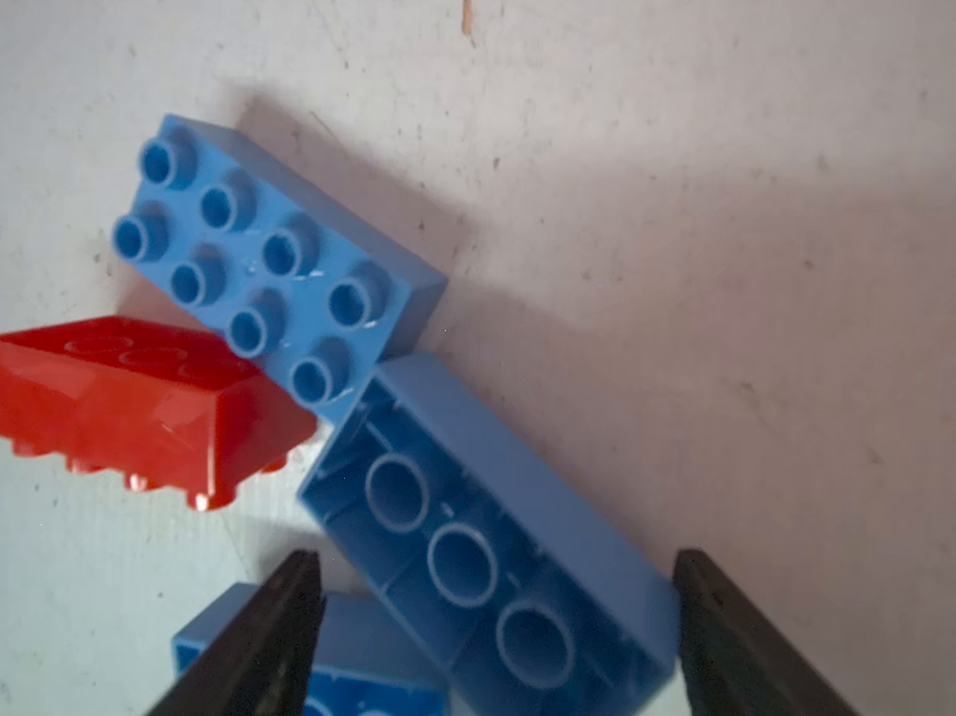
1. Select the object closer to the gripper's fingertips: the upturned blue lego at (482, 558) or the studded blue lego at (273, 252).
1. the upturned blue lego 2. the studded blue lego
1
2. Toward which side of the frame must the tipped red lego at (136, 397) be moved to get to the upturned blue lego at (482, 558)? Pick left or right.
1. right 2. left
1
3. Would the gripper's fingertips pass the tipped red lego at (136, 397) on a forward move of 4 cm?
1. Yes 2. No
1
4. in the photo, does the studded blue lego at (273, 252) have to go down or up to get to the tipped red lego at (136, 397)?
1. up 2. down
2
